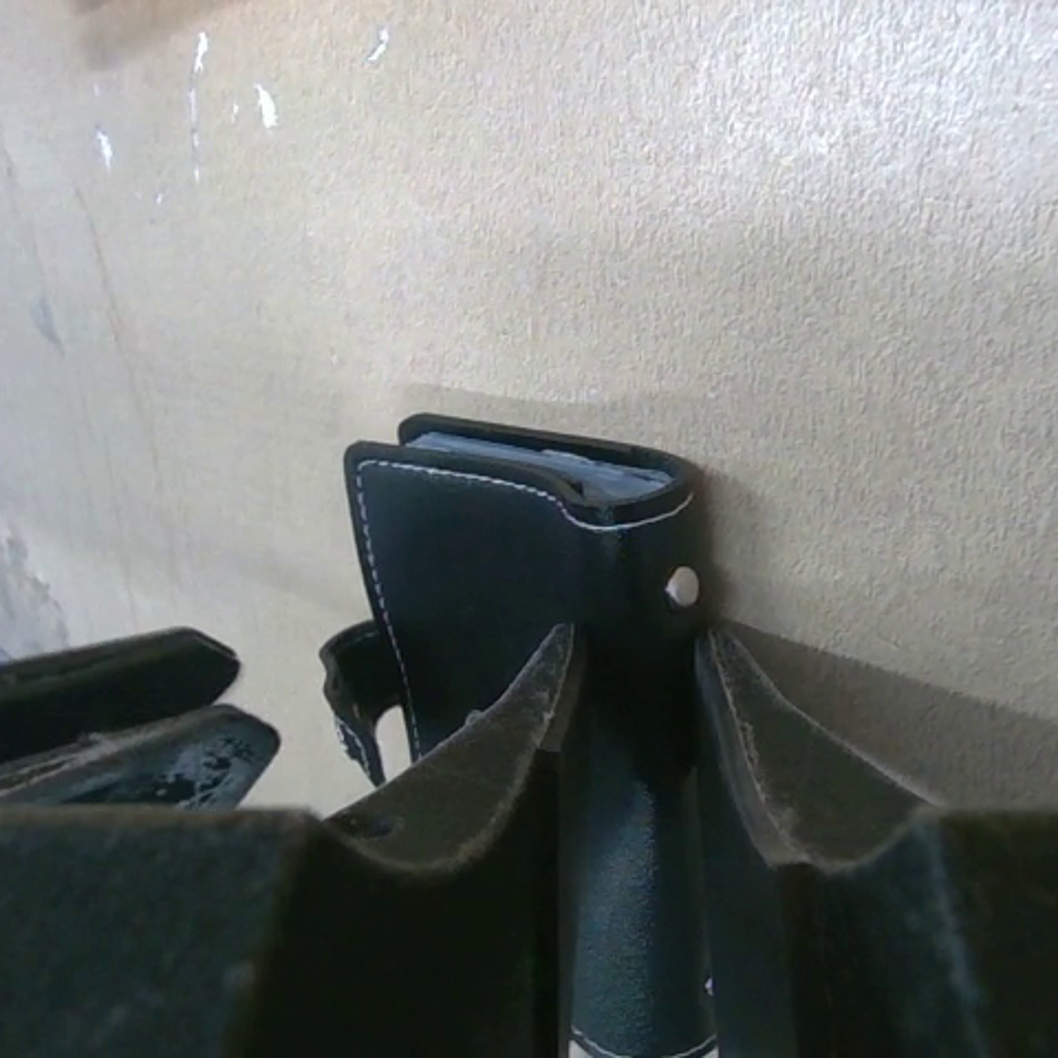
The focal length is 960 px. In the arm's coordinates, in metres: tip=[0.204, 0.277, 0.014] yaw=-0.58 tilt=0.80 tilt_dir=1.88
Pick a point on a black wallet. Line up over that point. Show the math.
Black wallet: pixel (530, 530)
Going straight down, the gripper lands at: (644, 642)
Gap right in the picture ≈ -0.016 m
Gap up in the picture ≈ 0.018 m
Picture right, in the arm's axes = (cos(yaw), sin(yaw)) = (cos(-0.58), sin(-0.58)) = (0.836, -0.548)
Picture up, in the arm's axes = (-sin(yaw), cos(yaw)) = (0.548, 0.836)
Move = gap right · picture right + gap up · picture up = -0.016 · (0.836, -0.548) + 0.018 · (0.548, 0.836) = (-0.004, 0.024) m
Goal = tip + move = (0.204, 0.277) + (-0.004, 0.024) = (0.200, 0.301) m
Distance to move = √((-0.004)² + 0.024²) = 0.024 m
Lined up already (within 0.02 m)? 0.024 ≥ 0.02, so no
